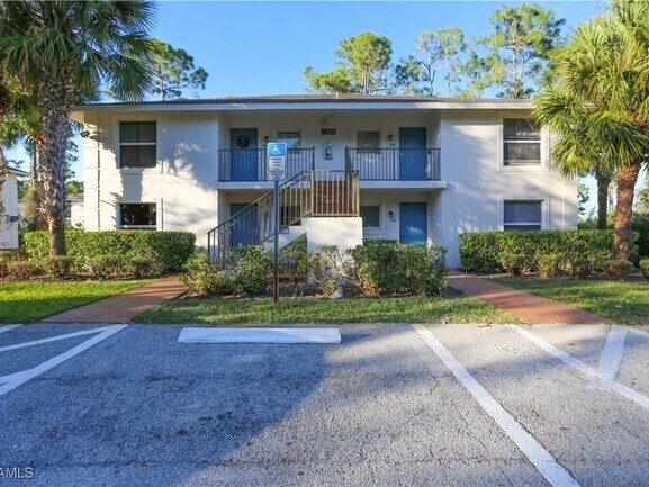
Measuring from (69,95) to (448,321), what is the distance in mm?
10618

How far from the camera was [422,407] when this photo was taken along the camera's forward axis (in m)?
3.14

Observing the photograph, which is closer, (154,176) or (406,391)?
(406,391)

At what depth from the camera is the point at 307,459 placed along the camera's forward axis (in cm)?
243

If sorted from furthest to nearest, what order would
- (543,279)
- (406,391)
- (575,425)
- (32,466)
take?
(543,279) > (406,391) > (575,425) > (32,466)

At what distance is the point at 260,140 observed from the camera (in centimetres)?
1384

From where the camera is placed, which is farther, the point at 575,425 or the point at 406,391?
the point at 406,391

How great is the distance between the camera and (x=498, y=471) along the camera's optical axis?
2.32 meters

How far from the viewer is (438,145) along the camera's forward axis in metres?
12.9

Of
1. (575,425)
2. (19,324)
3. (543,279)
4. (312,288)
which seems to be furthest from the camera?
(543,279)

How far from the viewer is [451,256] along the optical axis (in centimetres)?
1272

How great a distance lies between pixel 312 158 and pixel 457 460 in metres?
11.4

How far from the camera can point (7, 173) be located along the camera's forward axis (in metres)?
11.8

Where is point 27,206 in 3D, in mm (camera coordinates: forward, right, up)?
(21617, -16488, 2067)

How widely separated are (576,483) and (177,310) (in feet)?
18.6

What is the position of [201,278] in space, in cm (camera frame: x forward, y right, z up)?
(754, -236, -67)

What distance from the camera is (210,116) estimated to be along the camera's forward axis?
41.7 ft

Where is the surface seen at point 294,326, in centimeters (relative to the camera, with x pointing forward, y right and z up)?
(551, -43, -117)

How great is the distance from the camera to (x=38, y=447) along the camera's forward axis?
8.32 ft

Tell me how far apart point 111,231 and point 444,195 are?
33.6 ft

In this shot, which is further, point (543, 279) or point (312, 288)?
point (543, 279)

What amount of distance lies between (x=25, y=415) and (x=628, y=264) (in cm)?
1197

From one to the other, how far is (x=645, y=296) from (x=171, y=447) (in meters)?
8.57
